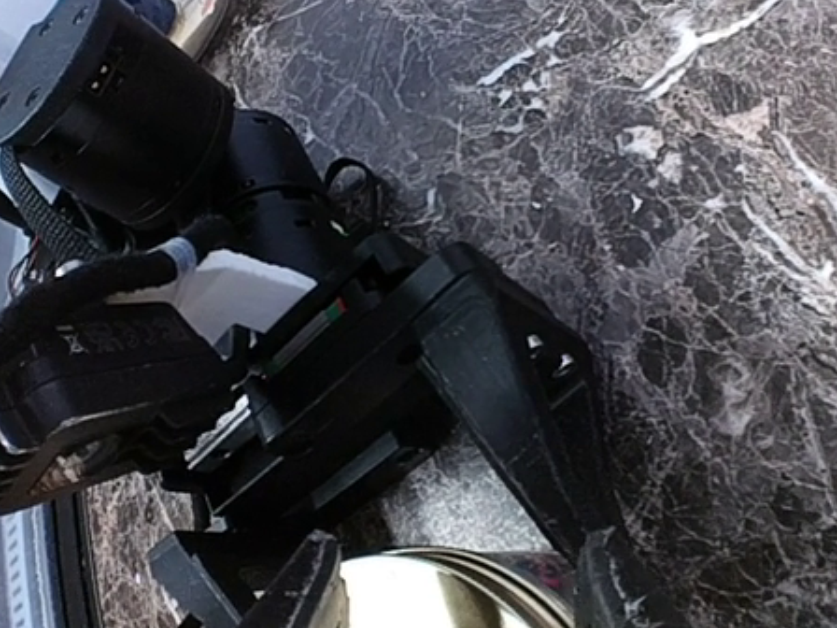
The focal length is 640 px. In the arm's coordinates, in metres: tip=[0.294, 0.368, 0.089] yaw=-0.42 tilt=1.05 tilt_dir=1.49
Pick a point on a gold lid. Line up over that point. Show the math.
Gold lid: pixel (439, 619)
Spot straight below the gripper: (612, 557)
Gap right in the picture ≈ -0.020 m
Gap up in the picture ≈ -0.012 m
Picture right, in the arm's axes = (cos(yaw), sin(yaw)) = (cos(-0.42), sin(-0.42)) = (0.913, -0.408)
Picture up, in the arm's axes = (-sin(yaw), cos(yaw)) = (0.408, 0.913)
Move = gap right * picture right + gap up * picture up = -0.020 * (0.913, -0.408) + (-0.012) * (0.408, 0.913) = (-0.023, -0.003) m
Target = tip + move = (0.294, 0.368) + (-0.023, -0.003) = (0.271, 0.365) m
Length of the move = sqrt((-0.023)^2 + (-0.003)^2) = 0.023 m
Lined up before the move (within 0.02 m)? 0.023 >= 0.02, so no
